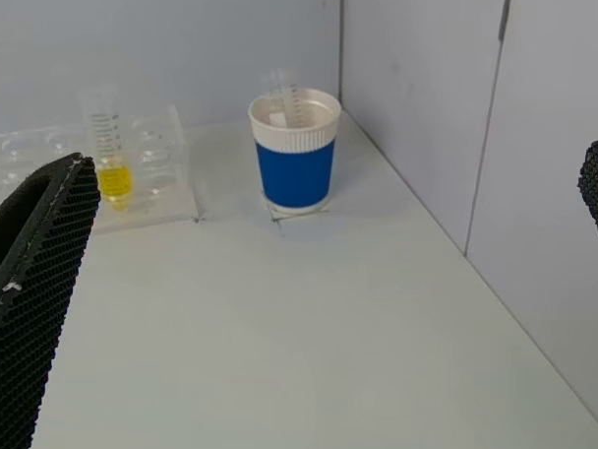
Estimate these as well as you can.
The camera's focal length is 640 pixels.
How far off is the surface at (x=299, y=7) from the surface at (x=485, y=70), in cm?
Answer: 28.5
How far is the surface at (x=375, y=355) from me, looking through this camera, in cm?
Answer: 43.9
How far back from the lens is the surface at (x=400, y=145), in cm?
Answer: 59.9
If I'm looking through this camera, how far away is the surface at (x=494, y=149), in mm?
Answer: 446
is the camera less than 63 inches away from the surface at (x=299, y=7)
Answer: Yes
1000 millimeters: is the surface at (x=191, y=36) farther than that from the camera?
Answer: No
